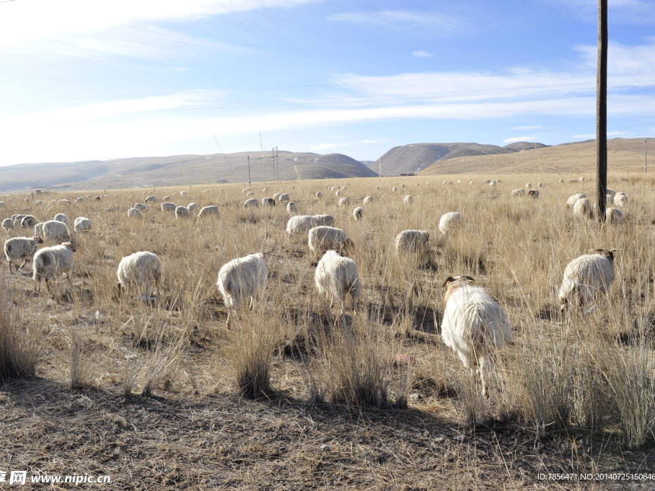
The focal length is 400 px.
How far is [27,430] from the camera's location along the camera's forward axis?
2.79 metres

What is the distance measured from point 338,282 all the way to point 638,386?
11.4ft

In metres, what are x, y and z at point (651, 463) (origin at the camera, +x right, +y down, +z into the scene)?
(1.92, 1.29, 2.40)

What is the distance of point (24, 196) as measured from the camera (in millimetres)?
38499

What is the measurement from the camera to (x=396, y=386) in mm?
3465

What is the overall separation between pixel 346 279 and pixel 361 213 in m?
8.01

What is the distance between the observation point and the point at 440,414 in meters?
3.07

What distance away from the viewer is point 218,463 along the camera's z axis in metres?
2.54

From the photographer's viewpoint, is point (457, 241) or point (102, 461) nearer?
point (102, 461)

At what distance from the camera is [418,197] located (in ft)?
56.1

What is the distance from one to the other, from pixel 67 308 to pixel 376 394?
524cm

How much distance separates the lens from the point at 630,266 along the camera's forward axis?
608 cm

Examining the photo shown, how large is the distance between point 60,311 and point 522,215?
10.8m

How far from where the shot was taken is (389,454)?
8.57ft

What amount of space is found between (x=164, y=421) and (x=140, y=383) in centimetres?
66

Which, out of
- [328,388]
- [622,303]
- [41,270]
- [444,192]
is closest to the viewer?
[328,388]

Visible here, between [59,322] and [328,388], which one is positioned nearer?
[328,388]

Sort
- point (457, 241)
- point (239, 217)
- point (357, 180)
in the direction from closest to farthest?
1. point (457, 241)
2. point (239, 217)
3. point (357, 180)

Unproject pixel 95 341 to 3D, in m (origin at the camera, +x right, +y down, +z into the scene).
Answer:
(-2.72, 1.12, 4.75)

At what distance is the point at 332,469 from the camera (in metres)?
2.49

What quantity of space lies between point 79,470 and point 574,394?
327 centimetres

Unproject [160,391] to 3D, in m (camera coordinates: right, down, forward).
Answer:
(-1.42, 1.24, 3.45)

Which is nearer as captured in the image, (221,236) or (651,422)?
(651,422)
